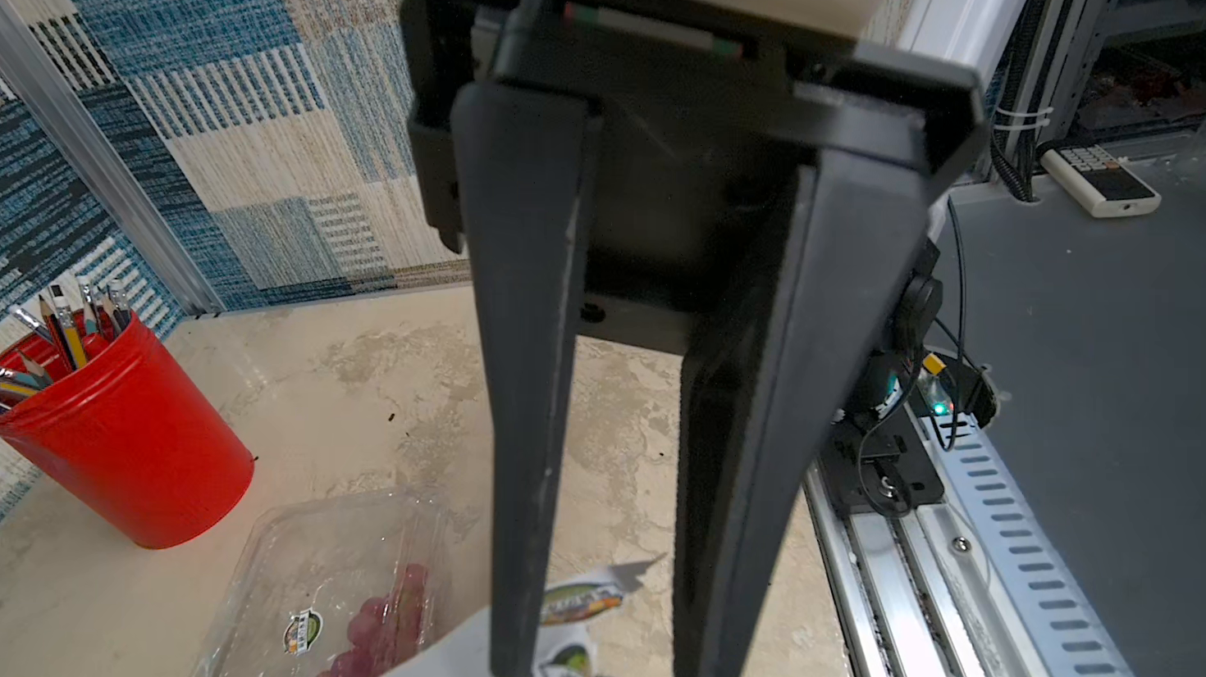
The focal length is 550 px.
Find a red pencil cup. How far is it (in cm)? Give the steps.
Location: (123, 432)
Edges: (64, 377), (195, 535)
Span in pixels = √((195 − 64)² + (535 − 377)²) = 205 px
Actual span ≈ 14.9 cm
Depth = focal length × actual span / span in pixels = 550 × 14.9 / 205 = 40.0 cm
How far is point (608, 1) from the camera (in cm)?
8.9
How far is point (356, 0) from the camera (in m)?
0.535
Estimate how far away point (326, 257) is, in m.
0.730
